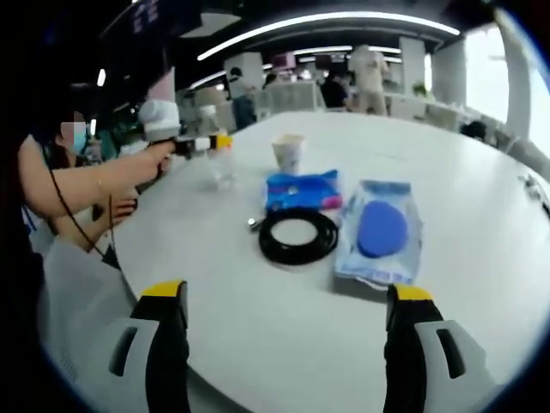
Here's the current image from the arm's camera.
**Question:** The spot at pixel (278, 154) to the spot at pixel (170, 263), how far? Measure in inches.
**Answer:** 11.5 in.

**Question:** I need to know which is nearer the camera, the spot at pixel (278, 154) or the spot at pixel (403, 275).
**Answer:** The spot at pixel (403, 275).

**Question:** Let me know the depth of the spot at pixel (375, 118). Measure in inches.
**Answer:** 30.8 in.

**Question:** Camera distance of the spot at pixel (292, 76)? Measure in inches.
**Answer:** 110.2 in.

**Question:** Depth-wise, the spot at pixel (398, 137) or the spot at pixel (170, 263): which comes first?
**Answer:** The spot at pixel (170, 263).

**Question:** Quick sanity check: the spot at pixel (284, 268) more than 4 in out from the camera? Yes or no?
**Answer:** Yes.

